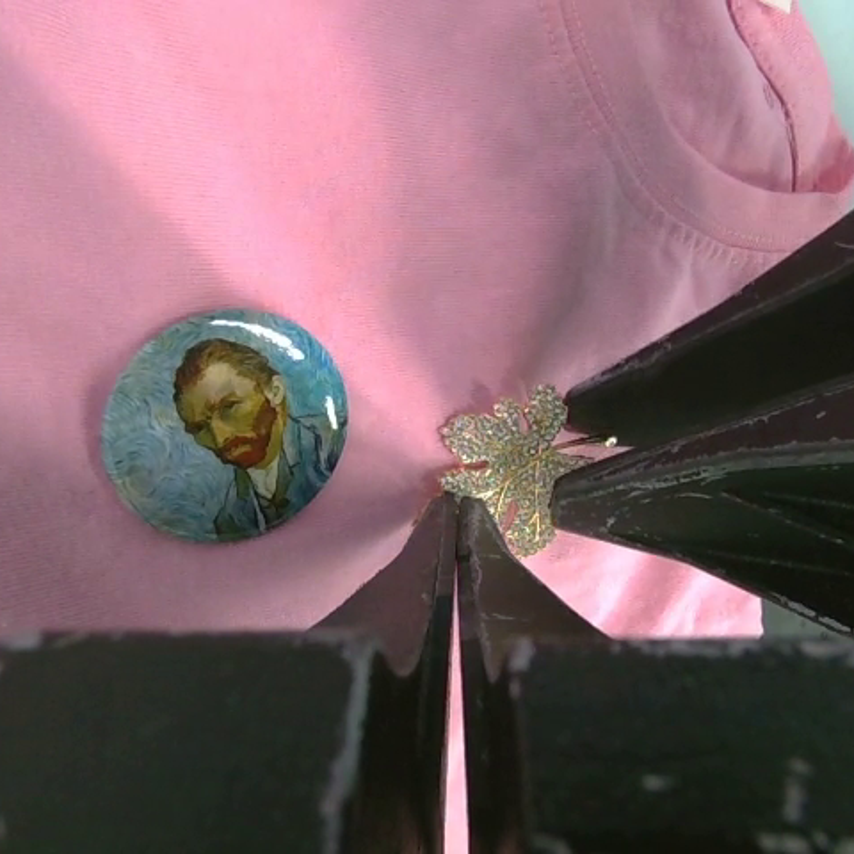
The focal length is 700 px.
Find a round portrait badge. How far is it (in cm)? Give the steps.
Location: (226, 413)
Edges: (104, 426), (346, 426)
Apparent size = 346 - 104 = 242 px
Real size ≈ 4.3 cm
Depth = focal length * real size / apparent size = 700 * 4.3 / 242 = 12.4 cm
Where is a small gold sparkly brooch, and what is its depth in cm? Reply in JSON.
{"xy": [511, 470], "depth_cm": 15.7}
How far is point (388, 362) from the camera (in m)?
0.14
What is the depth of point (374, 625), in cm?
8.2
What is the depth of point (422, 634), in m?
0.08
